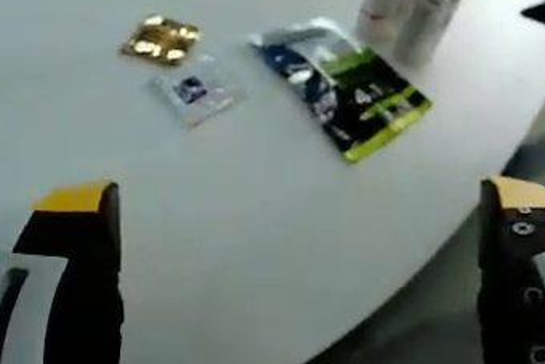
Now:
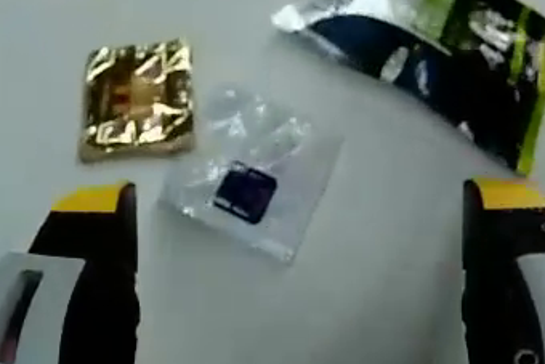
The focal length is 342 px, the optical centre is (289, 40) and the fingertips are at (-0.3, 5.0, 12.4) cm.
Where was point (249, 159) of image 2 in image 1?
[201, 79]
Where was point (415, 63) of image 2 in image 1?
[312, 82]
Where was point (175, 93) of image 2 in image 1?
[185, 46]
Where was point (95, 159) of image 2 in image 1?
[130, 53]
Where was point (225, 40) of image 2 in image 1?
[221, 36]
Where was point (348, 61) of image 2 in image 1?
[276, 68]
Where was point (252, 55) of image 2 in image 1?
[230, 47]
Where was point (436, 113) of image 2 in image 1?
[309, 107]
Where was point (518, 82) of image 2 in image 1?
[374, 116]
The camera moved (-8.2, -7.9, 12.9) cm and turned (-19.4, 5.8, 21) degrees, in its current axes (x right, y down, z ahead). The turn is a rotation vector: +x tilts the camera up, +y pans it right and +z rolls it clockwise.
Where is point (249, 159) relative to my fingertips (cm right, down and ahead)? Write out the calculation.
In image 1: (201, 79)
Lens distortion: small
Without the rotation = (201, 79) rotated by (19.4, -5.8, -21) degrees = (162, 1)
Shift in y = 1 - 159 = -158 px
Pixels from centre = 1 - 40 = -39 px
Depth = (focal length * move down - pixels from centre * move ahead) / shift = (342 * (-7.9) - (-39) * 12.9) / (-158) = (-2701.8 - (-503.1)) / (-158) = -2198.7 / (-158) = 13.9 cm
Right of the camera ~ -1.7 cm
Down from the camera ~ 5.1 cm
From the fingertips = (right, down, depth) - fingertips = (-1.7, 5.1, 13.9) - (-0.3, 5.0, 12.4) = (-1.4, 0.1, 1.5) cm
Between the fingers? maybe
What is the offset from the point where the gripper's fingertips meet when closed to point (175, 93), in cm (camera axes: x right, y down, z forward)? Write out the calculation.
In image 1: (185, 46)
Lens distortion: small
Without the rotation = (185, 46) rotated by (19.4, -5.8, -21) degrees = (130, -25)
Shift in y = -25 - 93 = -118 px
Pixels from centre = -25 - 40 = -65 px
Depth = (focal length * move down - pixels from centre * move ahead) / shift = (342 * (-7.9) - (-65) * 12.9) / (-118) = (-2701.8 - (-838.5)) / (-118) = -1863.3 / (-118) = 15.8 cm
Right of the camera ~ -5.5 cm
Down from the camera ~ 2.6 cm
From the fingertips = (right, down, depth) - fingertips = (-5.5, 2.6, 15.8) - (-0.3, 5.0, 12.4) = (-5.2, -2.4, 3.4) cm
Between the fingers? no
